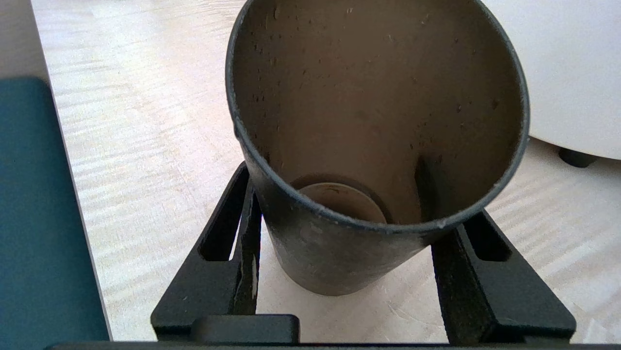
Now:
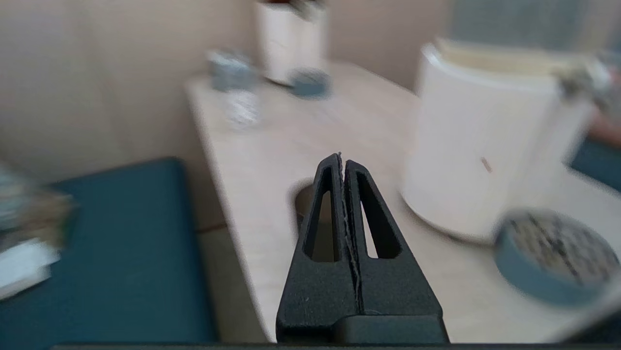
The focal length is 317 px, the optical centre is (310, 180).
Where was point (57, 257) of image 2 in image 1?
out of view
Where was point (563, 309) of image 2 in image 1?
out of view
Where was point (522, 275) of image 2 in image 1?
out of view
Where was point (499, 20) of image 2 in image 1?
out of view
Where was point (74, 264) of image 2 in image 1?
out of view
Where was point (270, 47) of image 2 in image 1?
out of view
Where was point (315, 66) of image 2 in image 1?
out of view
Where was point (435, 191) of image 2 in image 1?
[587, 61]
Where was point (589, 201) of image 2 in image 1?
out of view
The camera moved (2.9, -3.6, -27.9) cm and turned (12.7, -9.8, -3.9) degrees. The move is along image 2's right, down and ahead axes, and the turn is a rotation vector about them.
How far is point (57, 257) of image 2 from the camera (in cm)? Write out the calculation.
Same point in image 1: out of view, so can't triangulate
Depth ~ 80.7 cm
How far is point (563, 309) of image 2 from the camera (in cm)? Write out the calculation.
Same point in image 1: out of view, so can't triangulate
Depth ~ 37.3 cm
